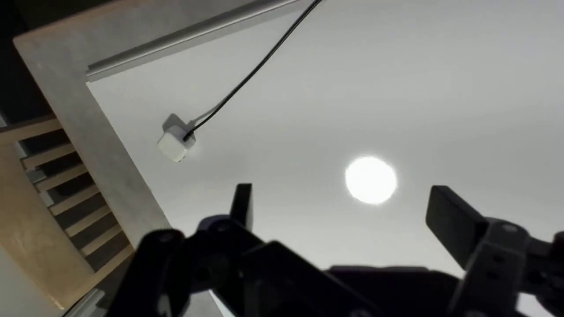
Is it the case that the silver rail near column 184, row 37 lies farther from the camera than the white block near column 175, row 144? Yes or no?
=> no
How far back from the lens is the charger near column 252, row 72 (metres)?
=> 0.428m
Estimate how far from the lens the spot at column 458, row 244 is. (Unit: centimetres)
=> 13.3cm
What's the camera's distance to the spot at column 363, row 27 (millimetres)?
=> 361mm
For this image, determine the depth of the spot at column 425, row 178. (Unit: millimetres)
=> 424mm
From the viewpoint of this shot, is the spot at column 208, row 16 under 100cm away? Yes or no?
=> yes
